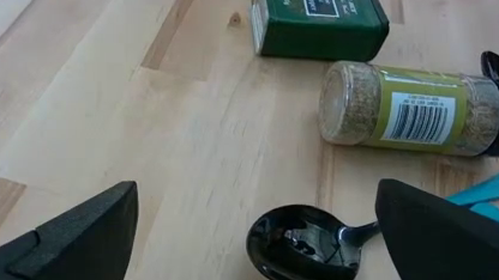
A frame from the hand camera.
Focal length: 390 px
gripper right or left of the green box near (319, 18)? left
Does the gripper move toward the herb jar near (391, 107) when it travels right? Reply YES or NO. YES
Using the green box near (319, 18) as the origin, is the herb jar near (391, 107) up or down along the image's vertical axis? down
